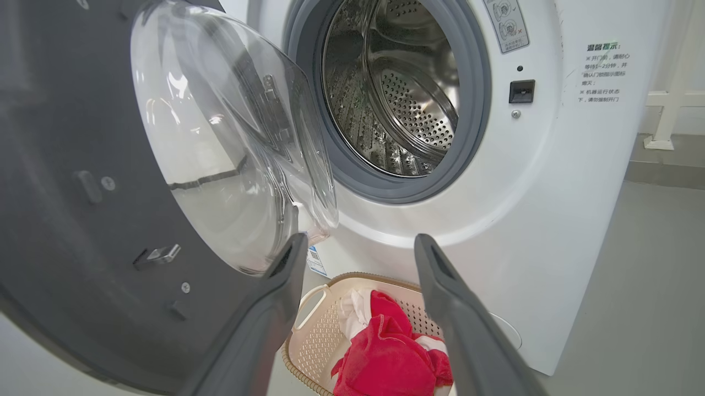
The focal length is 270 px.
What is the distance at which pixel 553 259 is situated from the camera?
0.32 metres

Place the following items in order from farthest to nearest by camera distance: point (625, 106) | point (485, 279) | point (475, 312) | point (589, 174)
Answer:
point (485, 279)
point (589, 174)
point (625, 106)
point (475, 312)

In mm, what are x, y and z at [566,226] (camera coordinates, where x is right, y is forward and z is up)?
(235, 291, -32)

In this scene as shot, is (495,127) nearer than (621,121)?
No

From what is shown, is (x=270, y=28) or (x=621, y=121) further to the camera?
(x=270, y=28)

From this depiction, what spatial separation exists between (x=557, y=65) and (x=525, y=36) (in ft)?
0.13

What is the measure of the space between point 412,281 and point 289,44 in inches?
17.95

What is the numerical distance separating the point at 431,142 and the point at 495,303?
17.37 inches

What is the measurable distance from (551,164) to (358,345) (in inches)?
13.98

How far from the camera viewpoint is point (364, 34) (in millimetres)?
619

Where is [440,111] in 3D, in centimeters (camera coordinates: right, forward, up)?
(22.7, 69.4, 22.3)

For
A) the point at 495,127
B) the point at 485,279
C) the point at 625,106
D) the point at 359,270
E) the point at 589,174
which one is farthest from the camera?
the point at 359,270

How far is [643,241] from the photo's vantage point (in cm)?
62.5

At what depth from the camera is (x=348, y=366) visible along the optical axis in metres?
0.37

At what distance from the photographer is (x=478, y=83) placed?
0.944 feet

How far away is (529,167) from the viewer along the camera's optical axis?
0.29m

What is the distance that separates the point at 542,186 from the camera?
0.937 feet

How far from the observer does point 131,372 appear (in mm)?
141

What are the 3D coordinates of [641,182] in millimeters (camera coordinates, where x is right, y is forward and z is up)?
(891, 793, 48)

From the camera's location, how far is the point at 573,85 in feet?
0.75

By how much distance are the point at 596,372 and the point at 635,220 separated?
48.4 centimetres

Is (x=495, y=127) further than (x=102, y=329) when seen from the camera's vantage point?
Yes

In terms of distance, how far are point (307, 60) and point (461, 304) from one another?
0.47 metres
